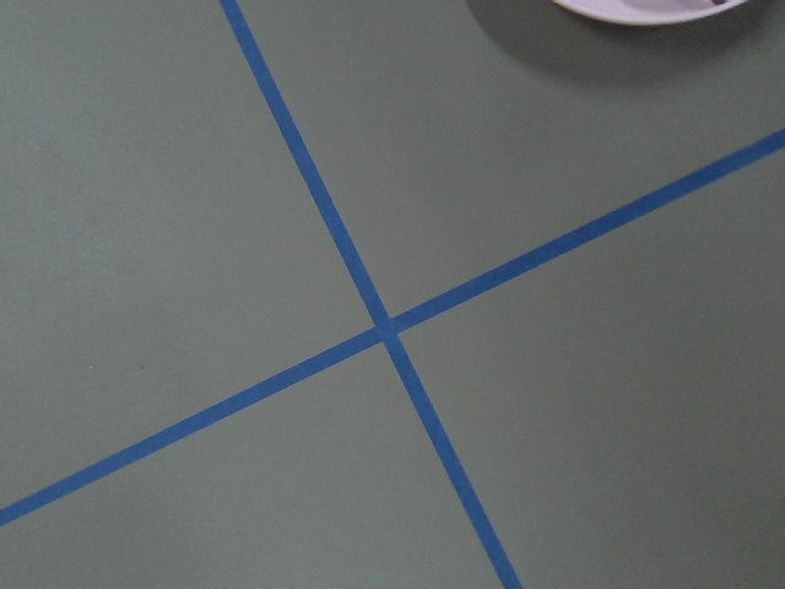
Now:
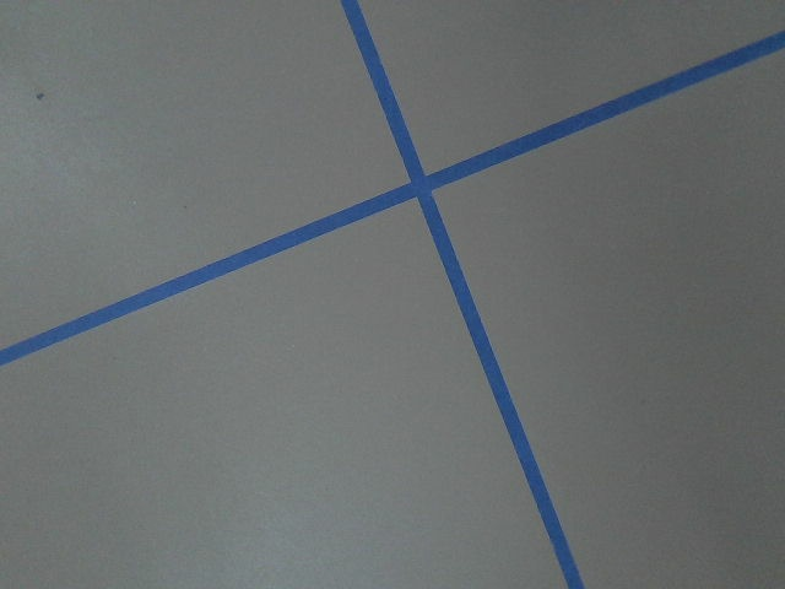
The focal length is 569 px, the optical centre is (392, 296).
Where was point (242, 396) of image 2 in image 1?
[211, 569]
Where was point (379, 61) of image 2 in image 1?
[334, 203]
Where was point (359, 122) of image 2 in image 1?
[318, 265]
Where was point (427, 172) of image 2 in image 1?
[391, 316]
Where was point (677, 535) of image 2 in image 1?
out of view
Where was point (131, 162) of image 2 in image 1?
[87, 323]
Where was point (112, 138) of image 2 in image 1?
[67, 300]
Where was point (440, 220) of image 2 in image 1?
[411, 362]
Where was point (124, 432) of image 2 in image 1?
out of view
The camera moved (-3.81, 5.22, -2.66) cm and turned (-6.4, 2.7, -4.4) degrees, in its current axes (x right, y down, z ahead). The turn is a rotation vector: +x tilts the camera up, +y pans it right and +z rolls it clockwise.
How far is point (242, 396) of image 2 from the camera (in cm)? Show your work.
In image 1: (211, 569)
Lens distortion: small
Without the rotation = (211, 569) rotated by (6.4, -2.7, 4.4) degrees = (172, 483)
Parallax in y = 483 − 396 = 87 px
Pixels from centre = 483 − 296 = 187 px
Depth = (focal length × move down − pixels from centre × move ahead) / parallax = (569 × 5.22 − 187 × (-2.66)) / 87 = (2970.18 − (-497.42)) / 87 = 3467.6 / 87 = 39.9 cm
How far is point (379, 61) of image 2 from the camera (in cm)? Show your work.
In image 1: (334, 203)
Lens distortion: small
Without the rotation = (334, 203) rotated by (6.4, -2.7, 4.4) degrees = (315, 130)
Parallax in y = 130 − 61 = 69 px
Pixels from centre = 130 − 296 = -166 px
Depth = (focal length × move down − pixels from centre × move ahead) / parallax = (569 × 5.22 − (-166) × (-2.66)) / 69 = (2970.18 − 441.56) / 69 = 2528.62 / 69 = 36.6 cm
